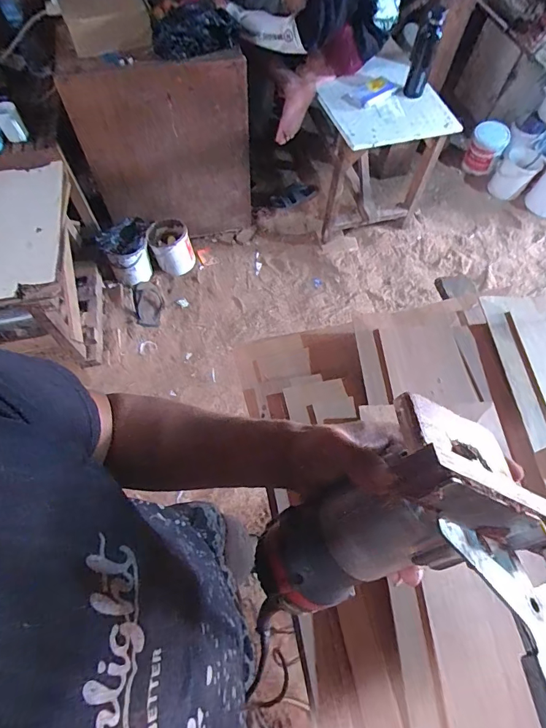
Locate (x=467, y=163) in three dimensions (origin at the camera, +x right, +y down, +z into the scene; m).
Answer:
(1.024, -1.056, 2.110)

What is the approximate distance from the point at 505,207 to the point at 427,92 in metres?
0.889

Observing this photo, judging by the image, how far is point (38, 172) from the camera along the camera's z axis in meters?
1.206

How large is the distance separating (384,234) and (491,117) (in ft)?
2.847

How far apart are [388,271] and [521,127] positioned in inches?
39.34

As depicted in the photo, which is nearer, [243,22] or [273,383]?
[273,383]

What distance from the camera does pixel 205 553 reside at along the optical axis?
45.6 cm

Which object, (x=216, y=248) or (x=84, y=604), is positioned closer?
(x=84, y=604)

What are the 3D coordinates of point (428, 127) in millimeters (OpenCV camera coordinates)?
(543, -823, 1396)

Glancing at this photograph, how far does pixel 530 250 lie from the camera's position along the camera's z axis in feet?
6.393

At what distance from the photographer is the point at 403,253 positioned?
192.5cm

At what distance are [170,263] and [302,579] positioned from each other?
63.30 inches

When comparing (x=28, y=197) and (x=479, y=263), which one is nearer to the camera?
(x=28, y=197)

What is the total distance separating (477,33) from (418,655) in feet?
7.488

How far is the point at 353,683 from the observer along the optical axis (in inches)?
18.87

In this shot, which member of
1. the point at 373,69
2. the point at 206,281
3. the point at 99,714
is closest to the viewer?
the point at 99,714

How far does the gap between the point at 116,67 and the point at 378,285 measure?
128.3cm

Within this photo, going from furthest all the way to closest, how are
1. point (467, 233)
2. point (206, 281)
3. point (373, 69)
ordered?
point (467, 233)
point (206, 281)
point (373, 69)

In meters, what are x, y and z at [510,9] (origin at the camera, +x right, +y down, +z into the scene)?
(1.194, -1.780, 2.010)

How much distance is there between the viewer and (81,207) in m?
1.466

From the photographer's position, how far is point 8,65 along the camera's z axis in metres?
1.283

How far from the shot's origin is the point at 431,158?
1.594m

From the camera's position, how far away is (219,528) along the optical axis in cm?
60.0
